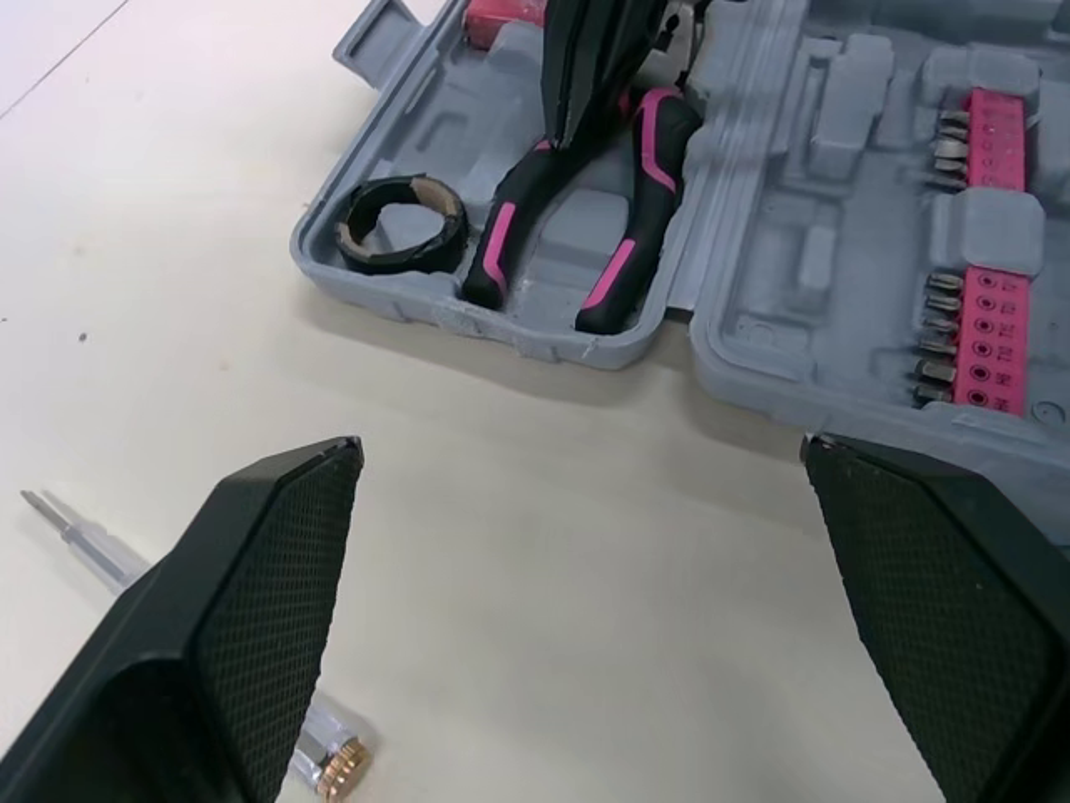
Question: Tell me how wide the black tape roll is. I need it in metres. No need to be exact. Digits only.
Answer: 0.04

